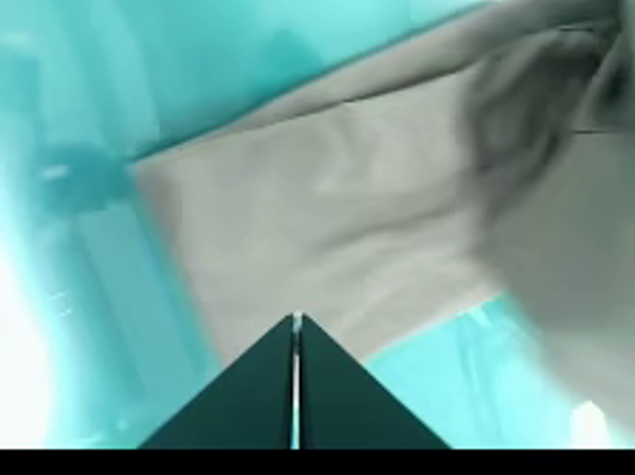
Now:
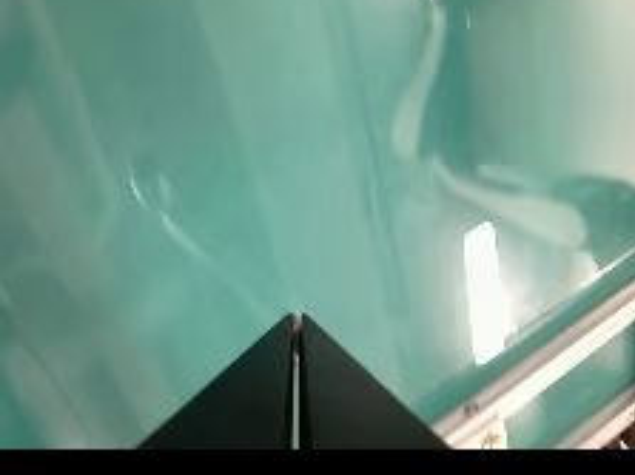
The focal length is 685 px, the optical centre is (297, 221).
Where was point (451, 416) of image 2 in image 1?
out of view
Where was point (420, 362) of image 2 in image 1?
out of view
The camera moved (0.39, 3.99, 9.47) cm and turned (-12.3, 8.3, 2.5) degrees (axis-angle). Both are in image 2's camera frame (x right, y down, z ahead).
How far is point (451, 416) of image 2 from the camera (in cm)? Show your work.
In image 1: out of view, so can't triangulate
Depth ≈ 50.2 cm
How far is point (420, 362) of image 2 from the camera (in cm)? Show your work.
In image 1: out of view, so can't triangulate
Depth ≈ 47.0 cm
